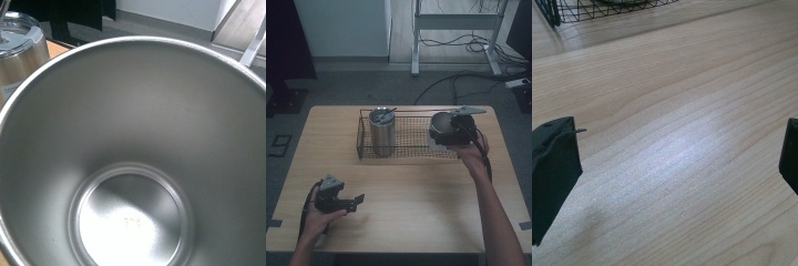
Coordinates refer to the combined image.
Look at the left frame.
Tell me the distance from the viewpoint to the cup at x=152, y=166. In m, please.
0.120m
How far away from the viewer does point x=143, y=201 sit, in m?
0.115m
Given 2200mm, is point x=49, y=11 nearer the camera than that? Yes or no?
yes
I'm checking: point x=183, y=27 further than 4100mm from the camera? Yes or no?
no
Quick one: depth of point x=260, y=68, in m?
1.514m
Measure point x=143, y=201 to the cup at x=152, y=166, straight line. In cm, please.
1.7cm
